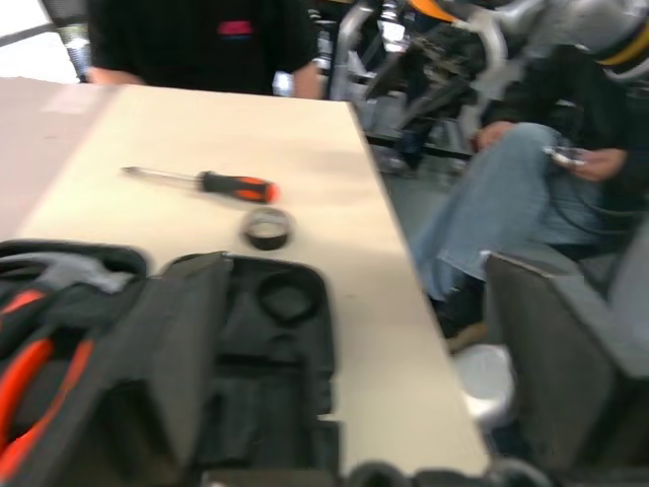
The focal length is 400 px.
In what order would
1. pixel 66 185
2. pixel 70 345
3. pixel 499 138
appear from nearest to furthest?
1. pixel 70 345
2. pixel 66 185
3. pixel 499 138

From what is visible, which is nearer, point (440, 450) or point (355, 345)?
point (440, 450)

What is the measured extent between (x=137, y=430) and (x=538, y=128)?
3.463 ft

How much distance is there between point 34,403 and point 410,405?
245 mm

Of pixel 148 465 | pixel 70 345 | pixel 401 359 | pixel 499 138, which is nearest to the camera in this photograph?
pixel 148 465

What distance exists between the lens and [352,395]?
11.58 inches

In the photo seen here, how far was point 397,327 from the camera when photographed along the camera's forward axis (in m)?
0.350

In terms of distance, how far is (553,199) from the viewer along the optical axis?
101.1 cm

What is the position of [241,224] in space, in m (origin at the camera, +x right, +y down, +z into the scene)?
(-0.085, -0.022, 0.417)

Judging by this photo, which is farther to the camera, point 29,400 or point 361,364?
point 361,364

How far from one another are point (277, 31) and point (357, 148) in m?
0.429

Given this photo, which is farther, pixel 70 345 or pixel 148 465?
pixel 70 345

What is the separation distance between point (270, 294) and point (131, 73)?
2.462ft

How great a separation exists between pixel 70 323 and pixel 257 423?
0.155 meters

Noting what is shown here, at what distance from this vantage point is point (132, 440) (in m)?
0.066

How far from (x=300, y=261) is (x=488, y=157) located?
2.539 ft

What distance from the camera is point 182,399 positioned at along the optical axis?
0.247 ft

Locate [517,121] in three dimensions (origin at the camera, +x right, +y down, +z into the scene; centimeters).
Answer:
(51.7, -33.5, 106.8)

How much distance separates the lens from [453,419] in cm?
28.9

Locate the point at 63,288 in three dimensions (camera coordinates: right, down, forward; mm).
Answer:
(-200, 33, 305)

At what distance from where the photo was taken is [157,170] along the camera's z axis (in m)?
0.495

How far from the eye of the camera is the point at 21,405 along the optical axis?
0.239 m

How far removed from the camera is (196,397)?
0.266ft
